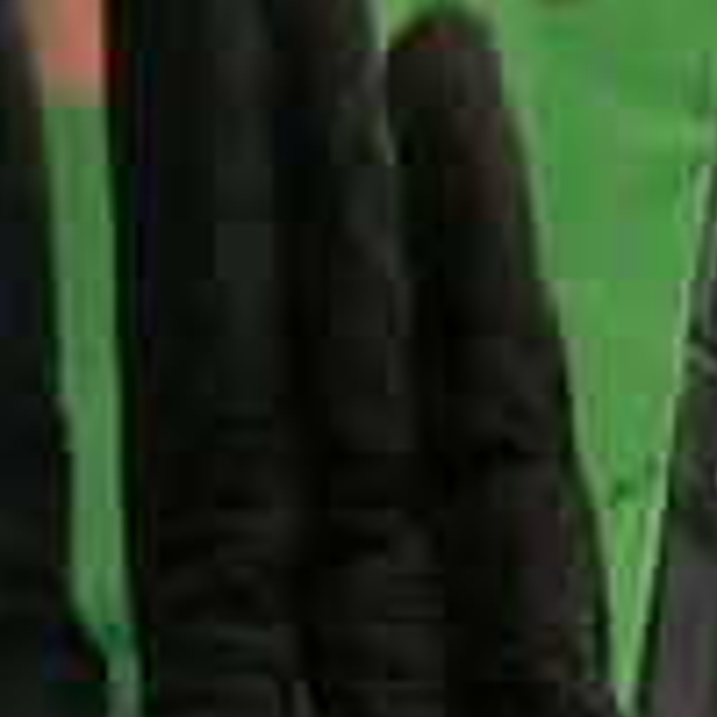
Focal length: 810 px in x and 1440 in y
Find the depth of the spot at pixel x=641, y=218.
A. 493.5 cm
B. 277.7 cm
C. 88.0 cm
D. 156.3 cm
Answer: D. 156.3 cm
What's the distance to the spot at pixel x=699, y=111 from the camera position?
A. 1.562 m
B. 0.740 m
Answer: A. 1.562 m
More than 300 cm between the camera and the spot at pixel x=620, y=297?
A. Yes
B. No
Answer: B. No
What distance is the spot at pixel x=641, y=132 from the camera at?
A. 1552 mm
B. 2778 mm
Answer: A. 1552 mm
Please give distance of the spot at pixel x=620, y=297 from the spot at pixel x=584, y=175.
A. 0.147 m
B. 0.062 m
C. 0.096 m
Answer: A. 0.147 m
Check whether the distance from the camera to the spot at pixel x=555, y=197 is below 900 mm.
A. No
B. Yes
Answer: A. No
